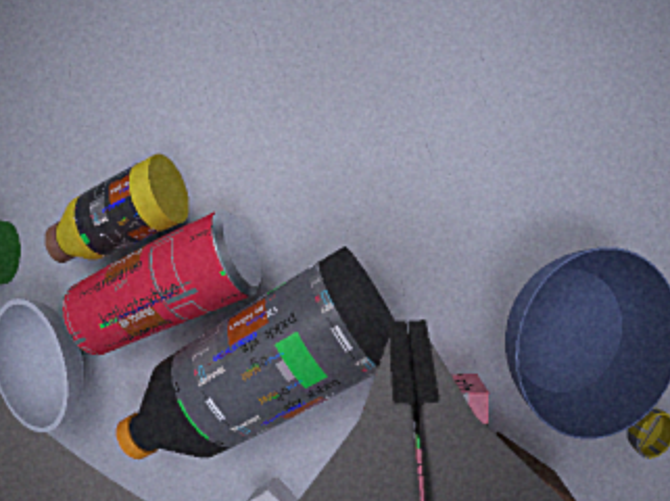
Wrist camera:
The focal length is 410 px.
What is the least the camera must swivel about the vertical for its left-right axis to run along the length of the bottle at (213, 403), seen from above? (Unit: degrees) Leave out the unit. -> 31
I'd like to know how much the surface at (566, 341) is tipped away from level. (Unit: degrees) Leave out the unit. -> 0
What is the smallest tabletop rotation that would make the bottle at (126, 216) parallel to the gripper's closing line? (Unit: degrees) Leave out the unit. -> 16
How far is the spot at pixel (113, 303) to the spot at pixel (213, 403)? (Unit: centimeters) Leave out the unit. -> 9
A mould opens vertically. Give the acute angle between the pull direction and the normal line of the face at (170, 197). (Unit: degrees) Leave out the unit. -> 90
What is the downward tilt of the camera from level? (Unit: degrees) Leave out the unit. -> 80
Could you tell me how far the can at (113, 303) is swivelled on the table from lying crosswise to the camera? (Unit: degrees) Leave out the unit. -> 20
